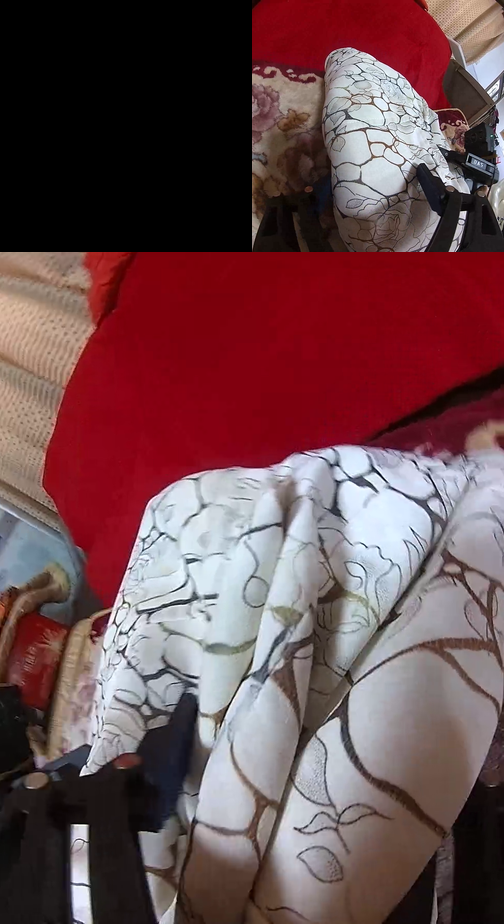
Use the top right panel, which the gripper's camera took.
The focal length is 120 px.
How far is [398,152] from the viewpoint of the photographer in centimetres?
10.7

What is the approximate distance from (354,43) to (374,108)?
1.057ft

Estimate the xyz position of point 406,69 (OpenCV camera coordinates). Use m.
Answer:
(0.115, -0.234, 0.437)

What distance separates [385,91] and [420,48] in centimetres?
46.2

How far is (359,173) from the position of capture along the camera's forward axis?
0.278 ft

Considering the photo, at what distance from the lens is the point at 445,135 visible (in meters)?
0.548

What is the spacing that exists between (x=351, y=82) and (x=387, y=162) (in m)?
0.101

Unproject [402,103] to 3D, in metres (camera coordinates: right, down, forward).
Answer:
(0.037, -0.034, 0.172)

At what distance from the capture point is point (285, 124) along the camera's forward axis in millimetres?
139

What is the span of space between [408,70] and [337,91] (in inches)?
15.98

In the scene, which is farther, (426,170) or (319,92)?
(319,92)

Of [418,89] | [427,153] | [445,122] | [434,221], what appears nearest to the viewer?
[434,221]

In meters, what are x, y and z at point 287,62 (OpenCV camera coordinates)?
(-0.235, -0.172, 0.210)

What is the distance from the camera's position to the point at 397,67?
0.415 m

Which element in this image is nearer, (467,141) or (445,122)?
(467,141)

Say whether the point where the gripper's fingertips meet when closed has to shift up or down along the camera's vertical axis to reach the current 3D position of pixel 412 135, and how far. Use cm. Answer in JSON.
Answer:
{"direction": "up", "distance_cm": 3.2}

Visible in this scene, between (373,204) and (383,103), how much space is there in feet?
0.340

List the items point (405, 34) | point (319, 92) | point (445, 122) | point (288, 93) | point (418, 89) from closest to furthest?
point (288, 93) → point (319, 92) → point (405, 34) → point (418, 89) → point (445, 122)

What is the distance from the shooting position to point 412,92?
7.97 inches

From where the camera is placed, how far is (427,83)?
0.534 metres

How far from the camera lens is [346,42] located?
0.297 metres

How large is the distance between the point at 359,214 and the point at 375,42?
1.483 ft

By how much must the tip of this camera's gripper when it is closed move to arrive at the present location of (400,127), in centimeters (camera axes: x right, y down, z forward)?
(2.5, -4.1, 0.3)

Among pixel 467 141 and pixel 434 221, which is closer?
pixel 434 221

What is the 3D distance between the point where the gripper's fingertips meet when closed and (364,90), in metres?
0.085

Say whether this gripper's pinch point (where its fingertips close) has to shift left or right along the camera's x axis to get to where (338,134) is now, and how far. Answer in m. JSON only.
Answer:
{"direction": "left", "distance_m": 0.036}

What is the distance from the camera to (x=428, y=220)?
76mm
